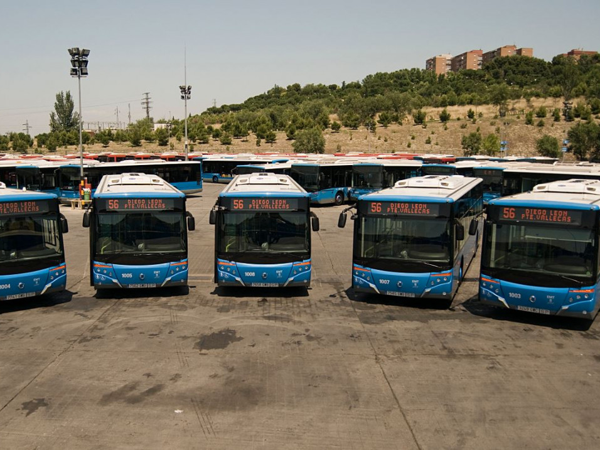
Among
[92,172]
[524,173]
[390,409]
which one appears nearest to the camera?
[390,409]

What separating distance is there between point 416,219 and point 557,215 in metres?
2.97

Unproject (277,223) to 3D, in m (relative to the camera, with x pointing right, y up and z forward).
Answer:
(-0.57, 0.03, 14.84)

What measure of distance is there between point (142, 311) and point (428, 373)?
22.5 feet

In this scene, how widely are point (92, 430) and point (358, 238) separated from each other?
8.11 meters

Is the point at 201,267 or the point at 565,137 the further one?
the point at 565,137

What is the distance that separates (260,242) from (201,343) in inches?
156

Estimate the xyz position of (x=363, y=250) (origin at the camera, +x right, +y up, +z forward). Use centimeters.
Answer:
(149, -61, 1406)

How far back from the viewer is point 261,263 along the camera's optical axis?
14.4 metres

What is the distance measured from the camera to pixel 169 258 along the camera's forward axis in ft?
46.8

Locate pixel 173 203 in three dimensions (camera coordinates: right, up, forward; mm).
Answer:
(-3169, 534, 14583)

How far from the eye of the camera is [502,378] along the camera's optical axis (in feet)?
32.1

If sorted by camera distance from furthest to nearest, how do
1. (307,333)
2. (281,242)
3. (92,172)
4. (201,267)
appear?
1. (92,172)
2. (201,267)
3. (281,242)
4. (307,333)

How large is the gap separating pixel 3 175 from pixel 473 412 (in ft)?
126

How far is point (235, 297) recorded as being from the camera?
1512 centimetres

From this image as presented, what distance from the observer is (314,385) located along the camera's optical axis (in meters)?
9.29

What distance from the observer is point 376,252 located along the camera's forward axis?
550 inches

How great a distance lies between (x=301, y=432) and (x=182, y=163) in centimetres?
3900

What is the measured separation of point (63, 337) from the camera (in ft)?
37.9

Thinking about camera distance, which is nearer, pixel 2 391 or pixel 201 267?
pixel 2 391

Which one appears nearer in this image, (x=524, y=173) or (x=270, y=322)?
(x=270, y=322)

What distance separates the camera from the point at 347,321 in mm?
13024

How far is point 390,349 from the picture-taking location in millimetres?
11180
